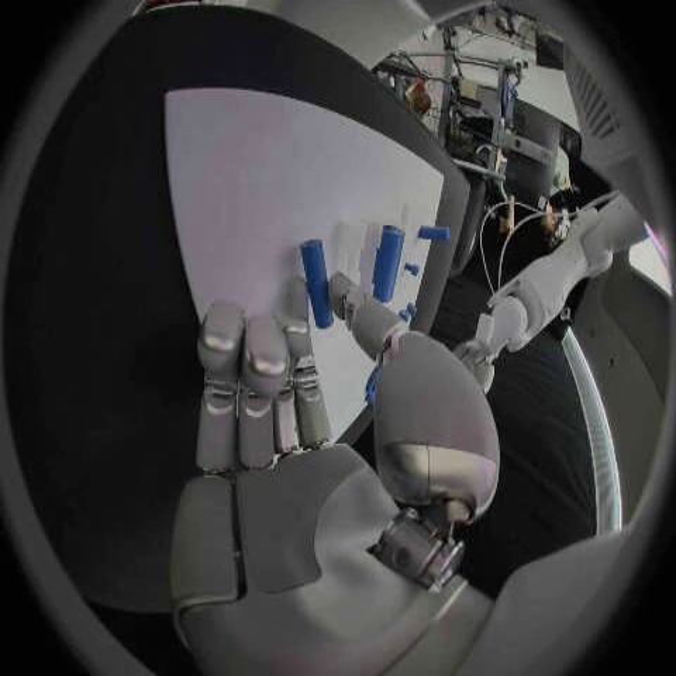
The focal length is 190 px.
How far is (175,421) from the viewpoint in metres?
0.104

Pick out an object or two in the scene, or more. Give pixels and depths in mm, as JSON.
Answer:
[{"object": "board", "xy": [254, 185], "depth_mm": 86}]

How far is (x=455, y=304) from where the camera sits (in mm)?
1937

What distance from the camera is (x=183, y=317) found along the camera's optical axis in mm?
89

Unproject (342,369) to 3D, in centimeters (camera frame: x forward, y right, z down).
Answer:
(24.7, 1.3, 3.5)

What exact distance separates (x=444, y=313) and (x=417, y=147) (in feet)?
6.441

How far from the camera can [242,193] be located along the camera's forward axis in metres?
0.084

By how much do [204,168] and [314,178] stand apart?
0.230ft

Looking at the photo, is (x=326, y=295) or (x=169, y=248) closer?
(x=169, y=248)

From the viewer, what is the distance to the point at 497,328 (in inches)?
11.24

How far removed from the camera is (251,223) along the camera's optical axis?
0.310ft

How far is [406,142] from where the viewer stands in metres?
0.160

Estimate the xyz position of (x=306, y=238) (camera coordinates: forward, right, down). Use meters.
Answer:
(0.127, -0.019, -0.056)

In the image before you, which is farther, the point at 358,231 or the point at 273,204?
the point at 358,231

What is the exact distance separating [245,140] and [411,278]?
29.9 centimetres

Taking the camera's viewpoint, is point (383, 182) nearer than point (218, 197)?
No

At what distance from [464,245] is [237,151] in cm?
157.4

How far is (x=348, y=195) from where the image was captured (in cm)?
13.6
